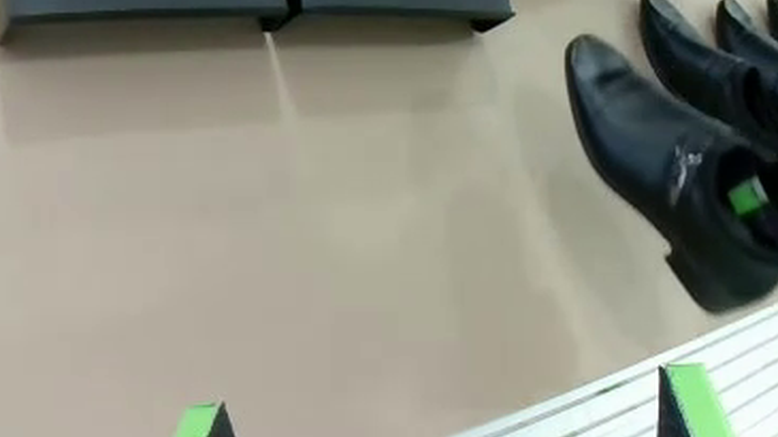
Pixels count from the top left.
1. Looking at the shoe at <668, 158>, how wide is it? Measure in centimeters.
I'd say 10.0 cm.
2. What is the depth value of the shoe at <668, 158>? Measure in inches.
22.9 in or so.
